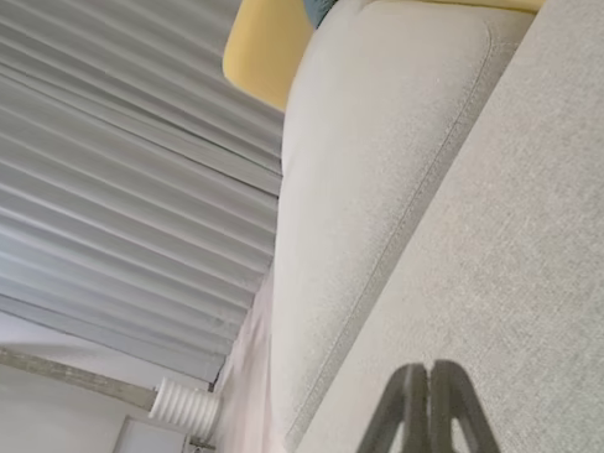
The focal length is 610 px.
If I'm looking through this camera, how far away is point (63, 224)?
13.1 feet
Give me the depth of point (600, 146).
0.7 feet
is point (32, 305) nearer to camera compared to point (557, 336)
nope
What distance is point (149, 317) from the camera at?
13.7 feet
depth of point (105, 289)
13.5 feet
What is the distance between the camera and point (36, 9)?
12.0 feet
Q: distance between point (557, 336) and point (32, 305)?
14.3 feet
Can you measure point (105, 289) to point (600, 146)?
13.6 feet
